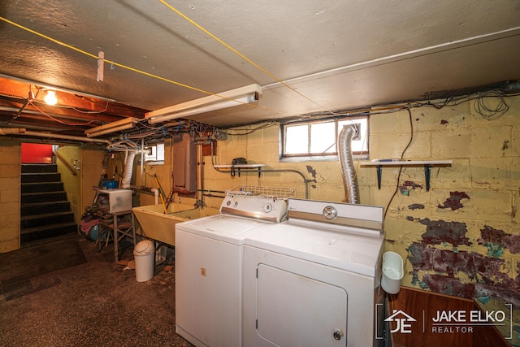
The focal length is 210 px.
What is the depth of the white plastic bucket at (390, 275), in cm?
136.2
